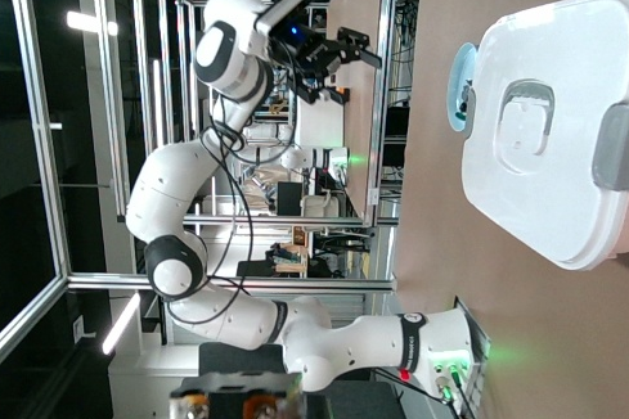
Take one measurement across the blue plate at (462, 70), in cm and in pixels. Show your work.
Actual span ≈ 18.3 cm
Opposite edges: (452, 128), (466, 43)
Span in pixels = √((466 - 452)² + (128 - 43)²) = 86 px
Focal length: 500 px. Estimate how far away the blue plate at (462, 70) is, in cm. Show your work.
Distance from the camera = focal length × actual span / span in pixels = 500 × 18.3 / 86 = 106.4 cm
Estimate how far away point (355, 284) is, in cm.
189.7
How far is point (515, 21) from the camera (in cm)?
55.4
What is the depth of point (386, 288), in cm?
179.5
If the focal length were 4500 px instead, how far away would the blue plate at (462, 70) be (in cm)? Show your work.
Distance from the camera = focal length × actual span / span in pixels = 4500 × 18.3 / 86 = 957.6 cm
